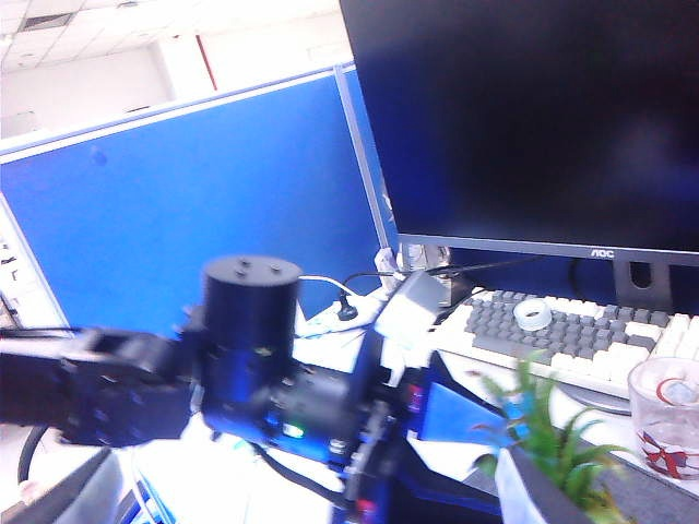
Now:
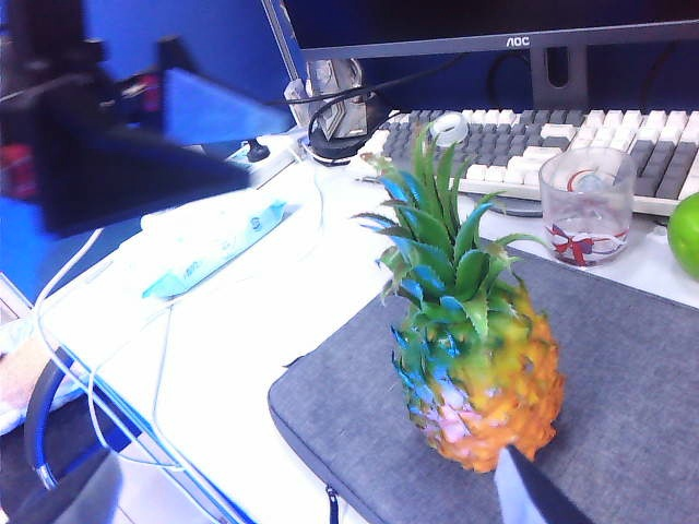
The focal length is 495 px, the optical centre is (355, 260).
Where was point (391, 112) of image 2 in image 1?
[475, 289]
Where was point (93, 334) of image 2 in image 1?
[181, 479]
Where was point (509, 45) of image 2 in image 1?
[594, 255]
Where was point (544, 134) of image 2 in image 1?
[629, 332]
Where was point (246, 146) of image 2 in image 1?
[337, 304]
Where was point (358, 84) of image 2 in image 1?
[446, 263]
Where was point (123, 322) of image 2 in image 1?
[210, 470]
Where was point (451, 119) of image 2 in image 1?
[535, 304]
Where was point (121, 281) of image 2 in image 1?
hidden
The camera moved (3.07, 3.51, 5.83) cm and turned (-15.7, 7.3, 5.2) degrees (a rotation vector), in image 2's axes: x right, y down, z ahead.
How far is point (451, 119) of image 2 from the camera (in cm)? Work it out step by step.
Match in image 1: (535, 304)
Lens distortion: small
Without the rotation = (535, 304) rotated by (15.7, -7.3, -5.2) degrees = (466, 155)
Shift in y = 155 - 119 = 36 px
Pixels from centre = 155 - 260 = -105 px
Depth = (focal length * move down - pixels from centre * move ahead) / shift = (495 * 3.51 - (-105) * 5.83) / 36 = (1737.45 - (-612.15)) / 36 = 2349.6 / 36 = 65.3 cm
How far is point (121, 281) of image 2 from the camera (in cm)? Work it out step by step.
Match in image 1: hidden, so can't triangulate
Depth by eye: about 71.0 cm
